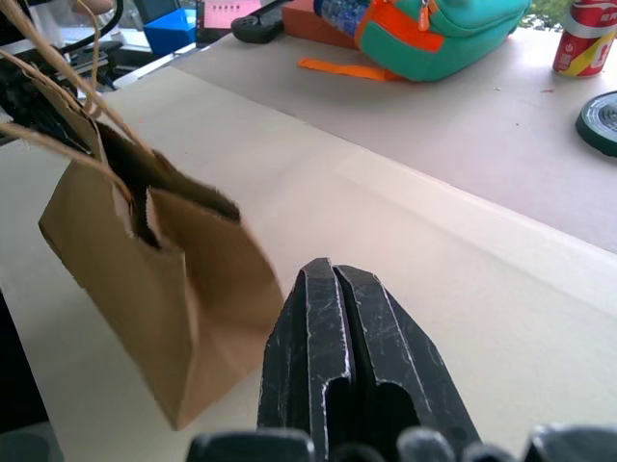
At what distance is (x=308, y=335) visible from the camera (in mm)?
63

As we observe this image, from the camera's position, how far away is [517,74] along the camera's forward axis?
0.459 m

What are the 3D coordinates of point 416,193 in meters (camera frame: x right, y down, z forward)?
(0.108, -0.037, 0.356)

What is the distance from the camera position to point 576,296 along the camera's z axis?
0.267 metres

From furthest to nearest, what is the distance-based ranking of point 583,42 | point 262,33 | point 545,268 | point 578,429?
point 262,33 → point 583,42 → point 545,268 → point 578,429

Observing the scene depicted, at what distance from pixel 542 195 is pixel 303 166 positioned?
230mm

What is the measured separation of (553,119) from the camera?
1.289 ft

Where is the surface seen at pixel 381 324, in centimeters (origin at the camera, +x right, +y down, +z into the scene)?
(1.4, 1.6, 6.7)

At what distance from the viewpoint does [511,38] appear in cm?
52.3

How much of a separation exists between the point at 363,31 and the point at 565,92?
0.789 ft

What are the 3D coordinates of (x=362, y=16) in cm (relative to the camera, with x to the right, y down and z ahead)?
(7.3, -26.4, 45.6)

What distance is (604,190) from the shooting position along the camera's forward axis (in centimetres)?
32.3

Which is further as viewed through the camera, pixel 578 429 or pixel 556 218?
pixel 556 218

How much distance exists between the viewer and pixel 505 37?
0.478 meters

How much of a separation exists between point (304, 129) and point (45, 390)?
35.9 centimetres

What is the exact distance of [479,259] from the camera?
0.986 feet

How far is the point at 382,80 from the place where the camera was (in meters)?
0.503

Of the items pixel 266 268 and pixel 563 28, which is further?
pixel 563 28

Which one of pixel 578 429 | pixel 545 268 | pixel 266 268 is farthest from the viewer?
pixel 545 268

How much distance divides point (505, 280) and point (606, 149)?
181 mm

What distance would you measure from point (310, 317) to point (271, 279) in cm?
11.5

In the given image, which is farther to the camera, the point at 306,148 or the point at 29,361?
the point at 306,148

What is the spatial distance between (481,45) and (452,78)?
47 mm
